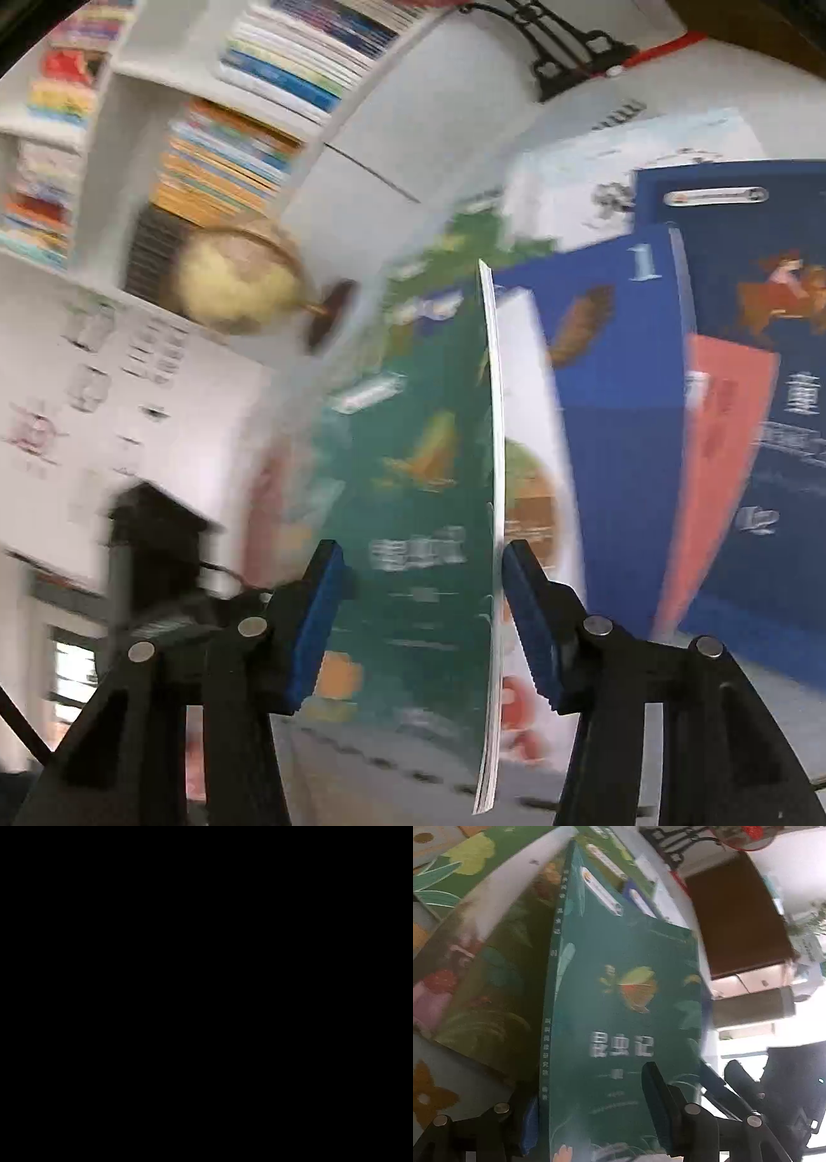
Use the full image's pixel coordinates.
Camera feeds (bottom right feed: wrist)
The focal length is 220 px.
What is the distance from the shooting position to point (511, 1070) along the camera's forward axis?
11.4cm

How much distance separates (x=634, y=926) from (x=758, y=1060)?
187.2 cm

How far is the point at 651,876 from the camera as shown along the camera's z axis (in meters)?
0.318

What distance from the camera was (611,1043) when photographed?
0.140m

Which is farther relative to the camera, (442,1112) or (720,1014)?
(720,1014)

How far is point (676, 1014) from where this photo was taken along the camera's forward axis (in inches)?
7.49

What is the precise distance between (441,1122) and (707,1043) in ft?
1.397

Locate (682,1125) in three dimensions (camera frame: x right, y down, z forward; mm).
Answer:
(26, 50, 70)

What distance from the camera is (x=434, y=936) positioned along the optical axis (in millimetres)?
88

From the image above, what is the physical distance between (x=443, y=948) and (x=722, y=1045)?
1.979m

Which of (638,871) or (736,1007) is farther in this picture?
(736,1007)

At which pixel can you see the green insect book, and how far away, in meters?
(621, 1002), 0.151 meters

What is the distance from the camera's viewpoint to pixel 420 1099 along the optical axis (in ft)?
0.227

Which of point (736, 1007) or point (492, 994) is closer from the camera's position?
point (492, 994)

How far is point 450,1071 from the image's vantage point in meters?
0.089

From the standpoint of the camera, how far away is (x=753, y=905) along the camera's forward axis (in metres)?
0.484

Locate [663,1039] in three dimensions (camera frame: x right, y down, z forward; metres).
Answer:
(0.038, 0.038, 0.177)

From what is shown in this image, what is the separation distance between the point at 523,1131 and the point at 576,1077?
5.3cm
